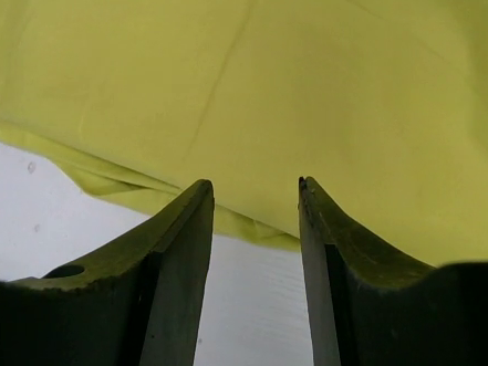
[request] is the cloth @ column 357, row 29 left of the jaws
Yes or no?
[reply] No.
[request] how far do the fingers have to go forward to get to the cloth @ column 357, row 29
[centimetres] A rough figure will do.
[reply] I'd say 13 cm.
